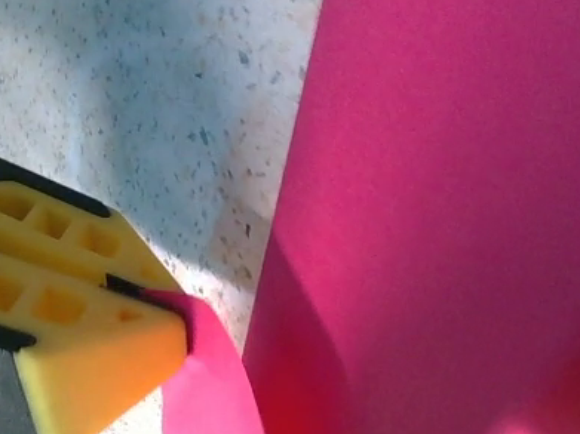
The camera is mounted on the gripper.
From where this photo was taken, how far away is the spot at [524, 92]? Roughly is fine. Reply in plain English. 9 cm or so.
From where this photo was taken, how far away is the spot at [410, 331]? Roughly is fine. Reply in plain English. 11 cm or so.
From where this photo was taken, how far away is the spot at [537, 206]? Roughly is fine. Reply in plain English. 9 cm or so.
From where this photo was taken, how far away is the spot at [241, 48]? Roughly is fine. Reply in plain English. 14 cm or so.
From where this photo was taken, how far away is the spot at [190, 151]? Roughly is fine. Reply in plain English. 17 cm or so.
